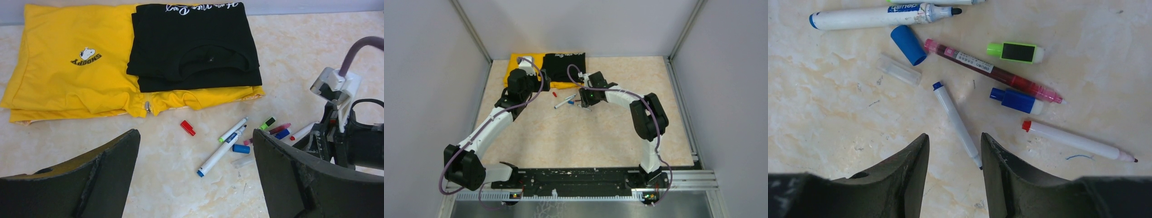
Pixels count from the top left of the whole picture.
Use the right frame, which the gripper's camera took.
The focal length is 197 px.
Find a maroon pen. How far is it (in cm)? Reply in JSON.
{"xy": [992, 70], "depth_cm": 15.1}
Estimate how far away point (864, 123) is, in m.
0.202
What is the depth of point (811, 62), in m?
0.201
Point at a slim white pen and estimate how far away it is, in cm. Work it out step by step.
Pixel: (955, 120)
Edges: (936, 83), (981, 169)
Span in pixels = sqrt((981 - 936)**2 + (169 - 83)**2) = 97 px
True span ~ 8.7 cm
Distance = focal length * true span / span in pixels = 197 * 8.7 / 97 = 17.7 cm
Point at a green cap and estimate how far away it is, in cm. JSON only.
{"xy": [1015, 52], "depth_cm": 14.1}
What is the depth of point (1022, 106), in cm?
14.9
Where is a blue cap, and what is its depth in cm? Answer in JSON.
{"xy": [908, 44], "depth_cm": 15.7}
